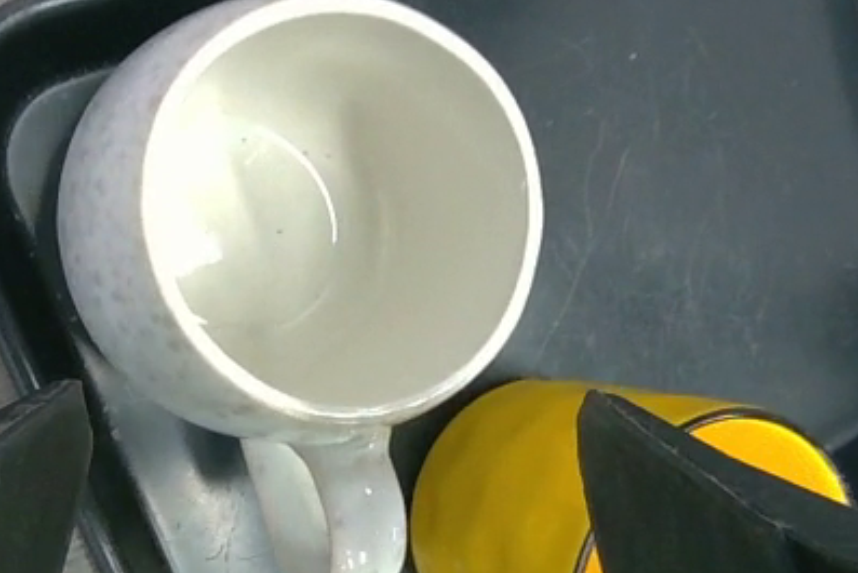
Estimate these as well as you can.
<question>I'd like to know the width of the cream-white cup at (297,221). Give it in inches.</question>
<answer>It's about 3.5 inches across.</answer>
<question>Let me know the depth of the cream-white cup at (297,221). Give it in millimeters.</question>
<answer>Somewhere near 226 millimeters.</answer>
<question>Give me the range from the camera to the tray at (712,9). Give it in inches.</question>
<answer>It's about 11.4 inches away.</answer>
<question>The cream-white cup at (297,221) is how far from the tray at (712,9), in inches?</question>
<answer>The distance is about 6.8 inches.</answer>
